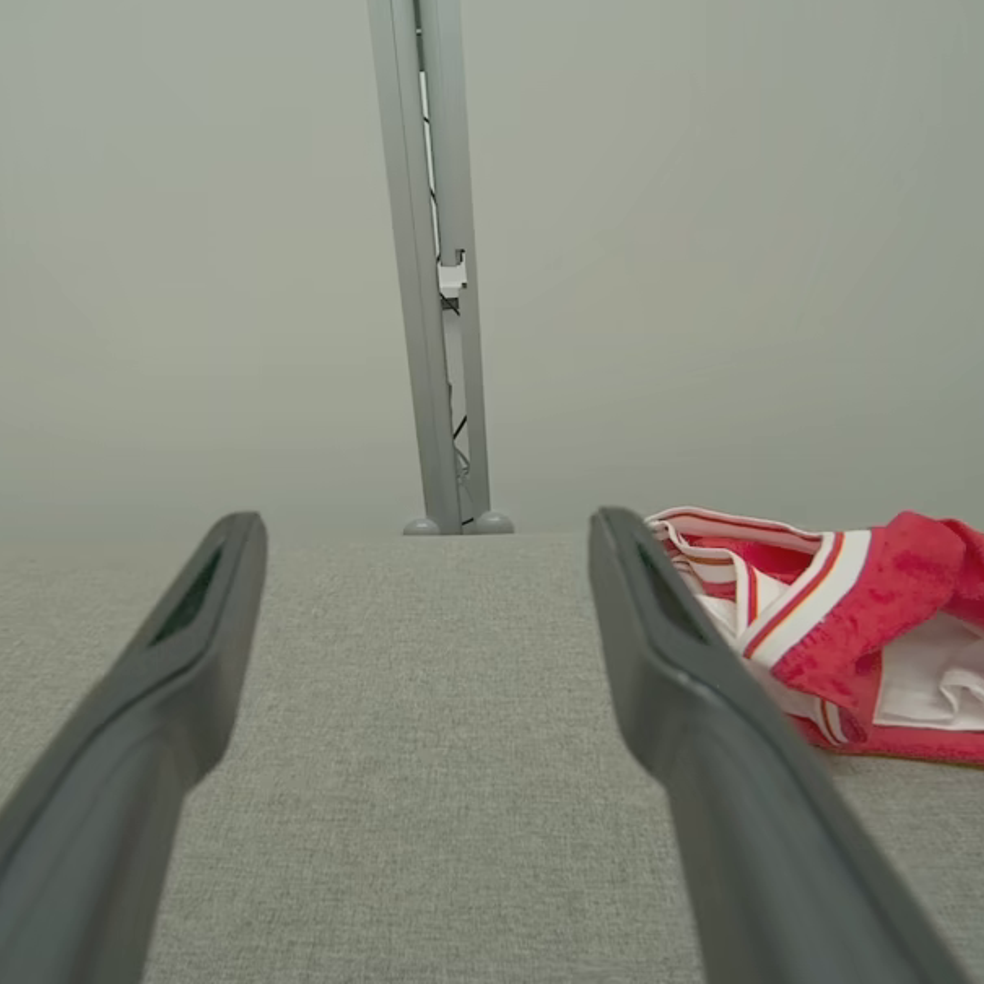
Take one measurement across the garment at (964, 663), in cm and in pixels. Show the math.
Real size ≈ 8.1 cm
Edges: (952, 761), (981, 533)
Apparent size = √((981 - 952)² + (761 - 533)²) = 230 px
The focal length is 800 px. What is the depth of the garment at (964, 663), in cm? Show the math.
Distance from the camera = focal length · real size / apparent size = 800 · 8.1 / 230 = 28.2 cm
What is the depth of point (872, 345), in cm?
67.4
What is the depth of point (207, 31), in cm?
64.4
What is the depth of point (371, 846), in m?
0.259
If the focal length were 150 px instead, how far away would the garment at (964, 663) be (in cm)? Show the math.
Distance from the camera = focal length · real size / apparent size = 150 · 8.1 / 230 = 5.3 cm
